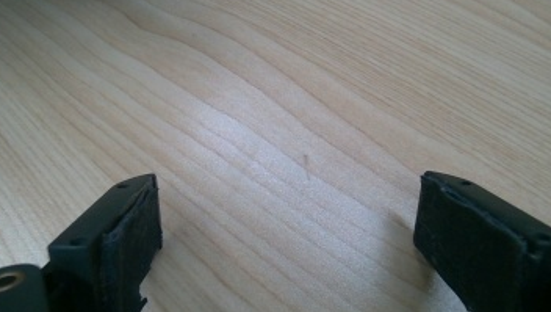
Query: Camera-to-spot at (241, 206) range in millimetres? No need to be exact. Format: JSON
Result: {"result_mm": 108}
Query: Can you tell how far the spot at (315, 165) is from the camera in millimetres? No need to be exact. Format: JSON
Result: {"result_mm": 117}
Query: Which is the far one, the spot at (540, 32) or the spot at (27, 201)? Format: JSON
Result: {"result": "spot at (540, 32)"}
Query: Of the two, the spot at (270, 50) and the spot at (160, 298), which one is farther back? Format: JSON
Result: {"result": "spot at (270, 50)"}
